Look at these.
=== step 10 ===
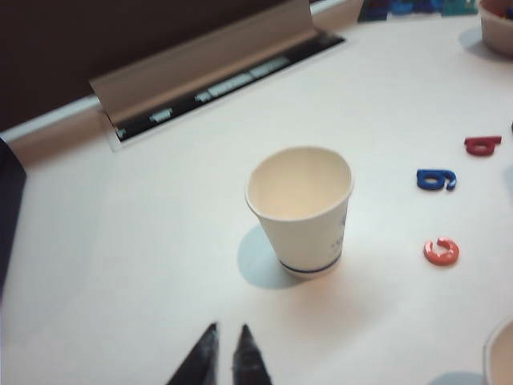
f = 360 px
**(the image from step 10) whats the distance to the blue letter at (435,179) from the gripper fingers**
29.2 centimeters

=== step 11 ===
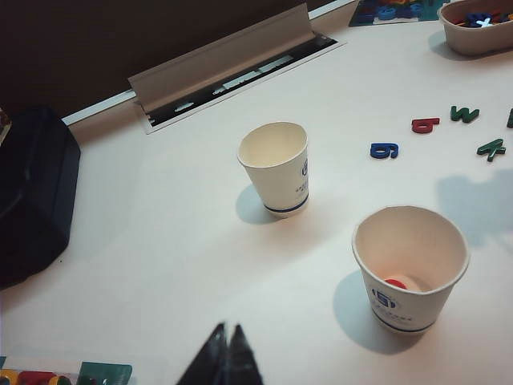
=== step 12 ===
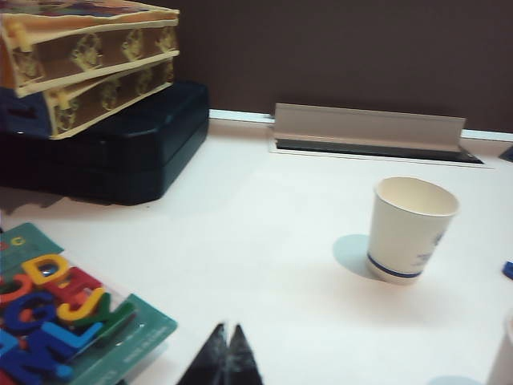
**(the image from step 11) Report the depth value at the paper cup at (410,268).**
30.4 centimeters

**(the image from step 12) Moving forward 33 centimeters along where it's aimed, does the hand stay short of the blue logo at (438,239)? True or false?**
False

